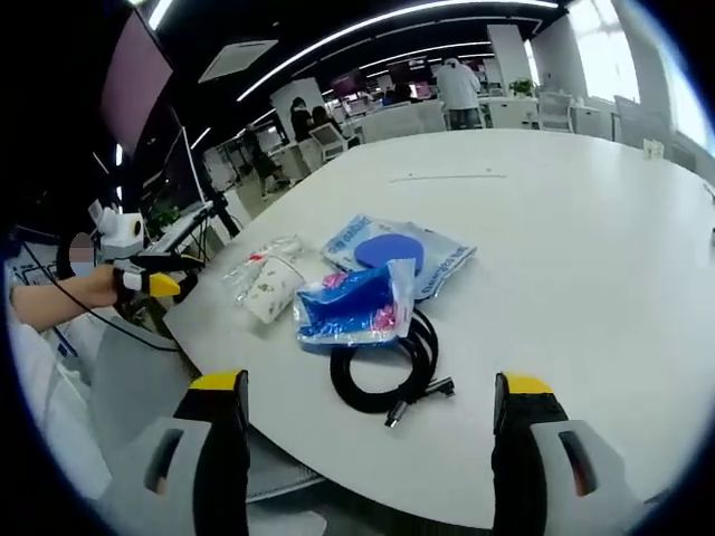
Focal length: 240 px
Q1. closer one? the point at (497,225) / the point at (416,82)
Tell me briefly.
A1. the point at (497,225)

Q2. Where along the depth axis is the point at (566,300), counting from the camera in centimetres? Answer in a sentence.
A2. The depth is 18.7 cm.

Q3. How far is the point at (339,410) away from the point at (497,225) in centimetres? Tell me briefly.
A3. Best guess: 32.5 cm.

